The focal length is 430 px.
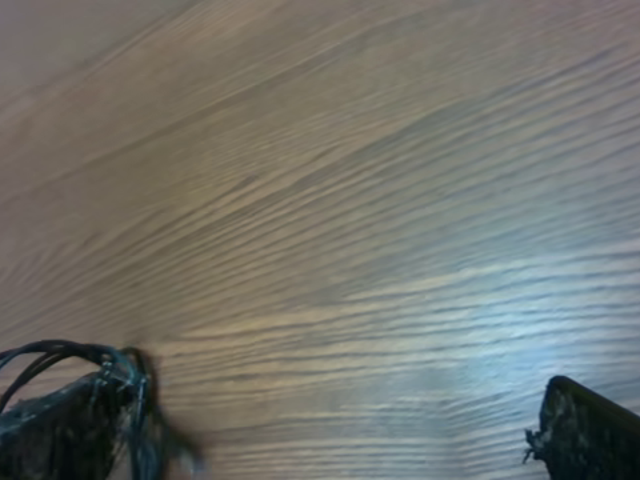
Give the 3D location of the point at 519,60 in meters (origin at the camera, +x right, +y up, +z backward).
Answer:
(0.137, 0.123, -0.289)

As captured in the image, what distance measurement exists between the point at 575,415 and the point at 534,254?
184mm

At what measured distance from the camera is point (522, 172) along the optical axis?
26.4 centimetres

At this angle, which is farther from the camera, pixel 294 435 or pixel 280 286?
pixel 280 286

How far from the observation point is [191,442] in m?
0.31

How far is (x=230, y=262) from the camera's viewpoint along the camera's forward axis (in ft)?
1.13

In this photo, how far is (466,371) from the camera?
0.24 m

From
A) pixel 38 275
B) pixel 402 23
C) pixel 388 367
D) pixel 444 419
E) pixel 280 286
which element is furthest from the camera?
pixel 38 275

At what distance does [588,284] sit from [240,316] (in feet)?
0.75

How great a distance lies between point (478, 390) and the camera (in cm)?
23.8

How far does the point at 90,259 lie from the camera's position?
0.42 m

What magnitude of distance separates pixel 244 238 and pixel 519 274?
7.99 inches

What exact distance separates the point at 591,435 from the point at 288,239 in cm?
26.4

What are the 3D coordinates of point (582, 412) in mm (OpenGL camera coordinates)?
(49, -32, -78)

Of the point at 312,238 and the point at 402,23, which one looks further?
the point at 402,23

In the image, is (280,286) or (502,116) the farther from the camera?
(280,286)

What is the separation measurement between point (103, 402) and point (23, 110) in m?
0.65

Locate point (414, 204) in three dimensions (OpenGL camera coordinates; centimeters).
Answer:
(6.4, 2.4, -29.0)

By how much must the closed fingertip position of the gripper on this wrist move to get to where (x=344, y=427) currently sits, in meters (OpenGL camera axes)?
(0.012, -0.081, -0.170)

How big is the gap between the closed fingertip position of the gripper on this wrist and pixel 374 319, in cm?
18.6

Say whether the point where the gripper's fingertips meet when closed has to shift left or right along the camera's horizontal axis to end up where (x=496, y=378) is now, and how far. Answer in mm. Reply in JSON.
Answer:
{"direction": "right", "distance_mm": 95}

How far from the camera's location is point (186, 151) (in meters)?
0.41

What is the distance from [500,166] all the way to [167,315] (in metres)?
0.28

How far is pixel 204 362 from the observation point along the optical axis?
0.33 metres

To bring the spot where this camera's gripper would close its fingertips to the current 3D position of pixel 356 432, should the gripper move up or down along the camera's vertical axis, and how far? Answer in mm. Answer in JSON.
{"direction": "down", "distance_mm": 82}

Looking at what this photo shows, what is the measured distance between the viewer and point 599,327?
221mm

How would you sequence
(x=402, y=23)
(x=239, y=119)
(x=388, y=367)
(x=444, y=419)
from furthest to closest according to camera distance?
(x=239, y=119)
(x=402, y=23)
(x=388, y=367)
(x=444, y=419)
